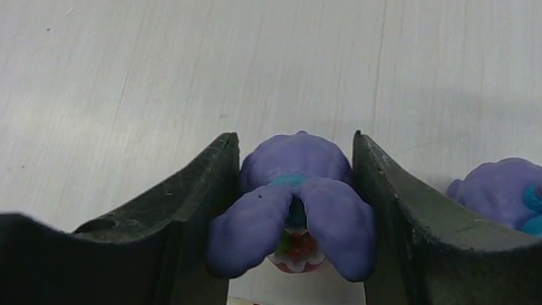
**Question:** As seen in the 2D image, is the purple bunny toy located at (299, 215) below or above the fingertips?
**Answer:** In the 2D image, the purple bunny toy located at (299, 215) is below the fingertips.

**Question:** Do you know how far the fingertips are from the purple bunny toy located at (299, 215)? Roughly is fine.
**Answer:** The gap is 0.05 m.

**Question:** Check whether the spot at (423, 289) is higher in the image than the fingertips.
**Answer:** No.

